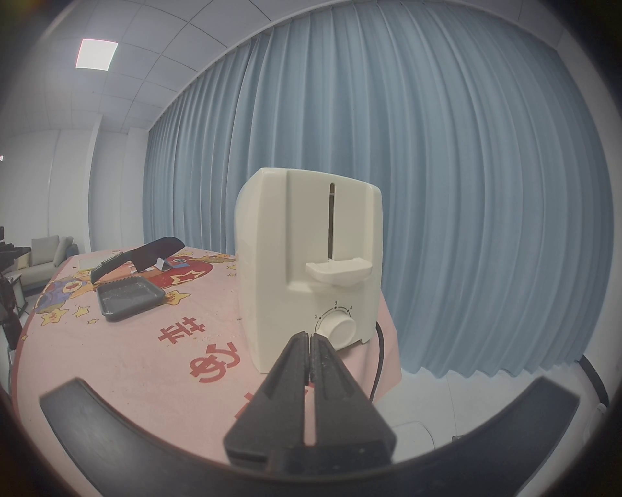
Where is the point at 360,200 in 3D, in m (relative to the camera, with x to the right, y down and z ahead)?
(0.041, -0.040, 0.136)

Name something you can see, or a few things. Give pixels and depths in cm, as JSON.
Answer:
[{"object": "lever", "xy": [337, 270], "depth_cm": 11.0}, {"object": "dial", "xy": [337, 329], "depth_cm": 12.0}]

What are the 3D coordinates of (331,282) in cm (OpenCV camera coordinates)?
(1.3, 2.2, 10.8)

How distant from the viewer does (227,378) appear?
0.356ft

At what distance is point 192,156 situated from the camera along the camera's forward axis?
1.410 meters

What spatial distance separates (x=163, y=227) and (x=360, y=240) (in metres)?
2.847

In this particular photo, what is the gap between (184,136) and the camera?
58.95 inches

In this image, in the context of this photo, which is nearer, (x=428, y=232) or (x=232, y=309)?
(x=232, y=309)

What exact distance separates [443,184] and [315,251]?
0.851 m

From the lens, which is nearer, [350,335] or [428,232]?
[350,335]

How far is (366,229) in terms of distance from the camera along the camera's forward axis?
0.142 m

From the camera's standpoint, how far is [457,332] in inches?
26.10

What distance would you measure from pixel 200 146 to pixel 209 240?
99.0 centimetres

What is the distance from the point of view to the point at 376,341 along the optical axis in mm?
198

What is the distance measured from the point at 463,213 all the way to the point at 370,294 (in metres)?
0.821

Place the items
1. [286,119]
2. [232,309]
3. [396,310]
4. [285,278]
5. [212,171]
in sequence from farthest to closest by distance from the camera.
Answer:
1. [212,171]
2. [286,119]
3. [396,310]
4. [232,309]
5. [285,278]

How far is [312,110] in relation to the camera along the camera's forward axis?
0.854 meters

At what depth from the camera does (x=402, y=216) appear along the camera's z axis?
2.452 feet
